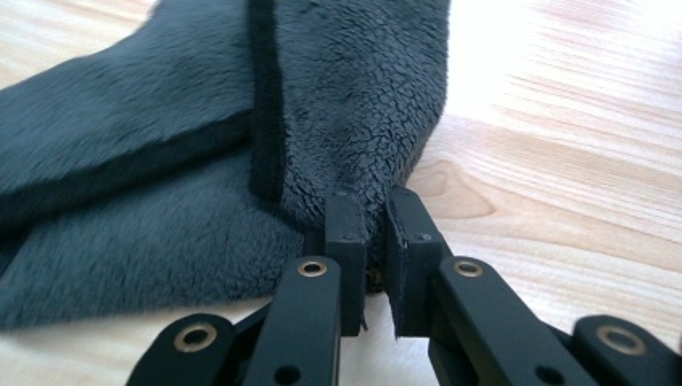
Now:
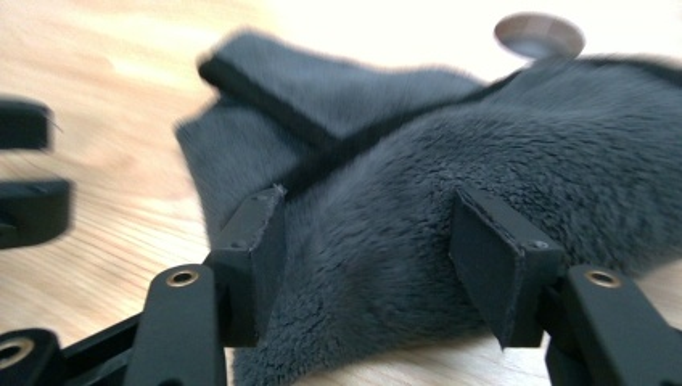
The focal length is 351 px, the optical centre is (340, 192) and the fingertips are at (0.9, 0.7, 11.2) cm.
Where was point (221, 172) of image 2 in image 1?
out of view
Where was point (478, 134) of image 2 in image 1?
[165, 137]
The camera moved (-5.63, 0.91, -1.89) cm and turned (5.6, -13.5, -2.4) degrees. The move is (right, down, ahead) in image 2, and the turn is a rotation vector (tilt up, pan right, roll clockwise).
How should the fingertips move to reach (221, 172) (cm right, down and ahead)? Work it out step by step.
In image 1: out of view, so can't triangulate
Depth ≈ 16.1 cm
Right of the camera = (x - centre x) · depth / focal length = (221 - 340) · 16.1 / 351 = -5.5 cm
Down from the camera = (y - centre y) · depth / focal length = (172 - 192) · 16.1 / 351 = -0.9 cm
Offset = (right, down, depth) - fingertips = (-5.5, -0.9, 16.1) - (0.9, 0.7, 11.2) = (-6.4, -1.6, 4.9) cm
Is that point where the fingertips would close? no
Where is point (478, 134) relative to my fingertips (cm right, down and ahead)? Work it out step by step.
In image 1: (165, 137)
Lens distortion: small
With the camera's turn undone = (165, 137) rotated by (-5.6, 13.5, 2.4) degrees = (262, 170)
Disparity in x = 262 - 478 = -216 px
Pixels from centre = 262 - 340 = -78 px
Depth = (focal length · move right - pixels from centre · move ahead) / disparity = (351 · (-5.63) - (-78) · (-1.89)) / (-216) = (-1976.13 - 147.42) / (-216) = -2123.55 / (-216) = 9.8 cm
Right of the camera = (x - centre x) · depth / focal length = (478 - 340) · 9.8 / 351 = 3.9 cm
Down from the camera = (y - centre y) · depth / focal length = (134 - 192) · 9.8 / 351 = -1.6 cm
Offset = (right, down, depth) - fingertips = (3.9, -1.6, 9.8) - (0.9, 0.7, 11.2) = (3.0, -2.3, -1.4) cm
Is that point where the fingertips would close? no
